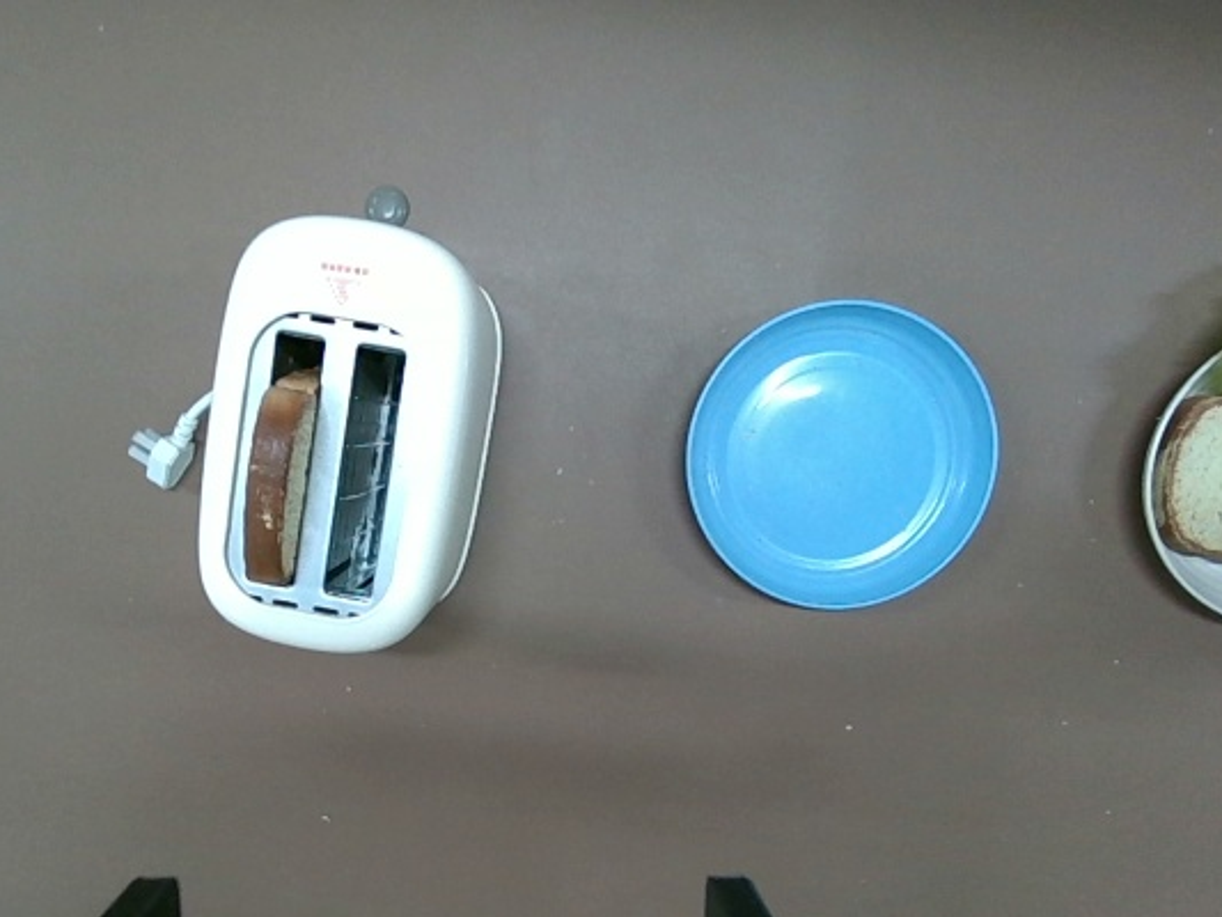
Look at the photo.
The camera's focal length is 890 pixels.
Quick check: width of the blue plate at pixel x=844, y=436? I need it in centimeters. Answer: Approx. 19.6 centimeters
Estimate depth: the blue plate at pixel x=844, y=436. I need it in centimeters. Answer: Approx. 58.5 centimeters
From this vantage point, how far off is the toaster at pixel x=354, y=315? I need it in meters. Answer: Approx. 0.442 meters
